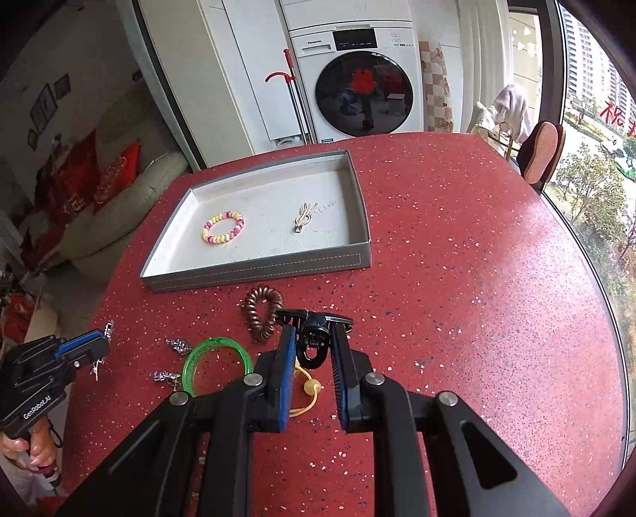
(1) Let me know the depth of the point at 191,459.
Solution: 0.047 m
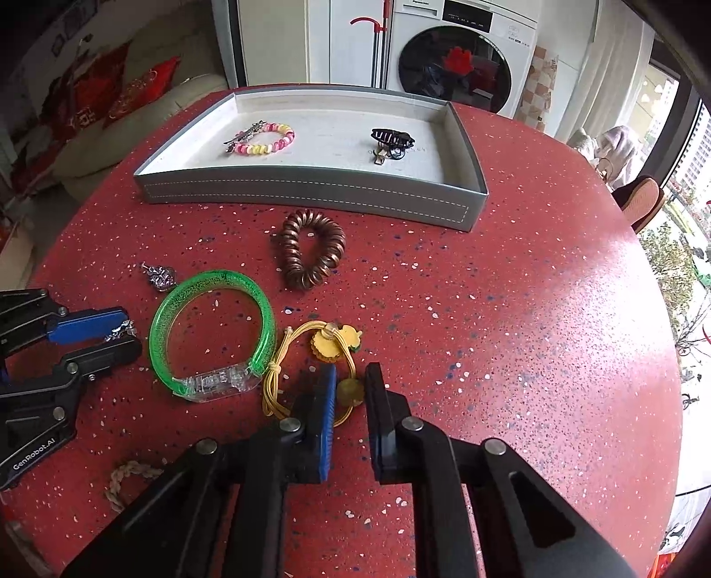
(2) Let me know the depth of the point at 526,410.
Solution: 0.120 m
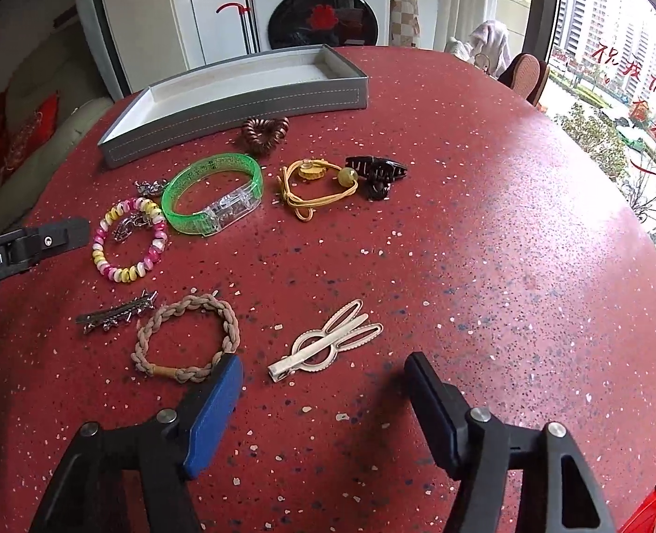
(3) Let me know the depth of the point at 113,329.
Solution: 0.135 m
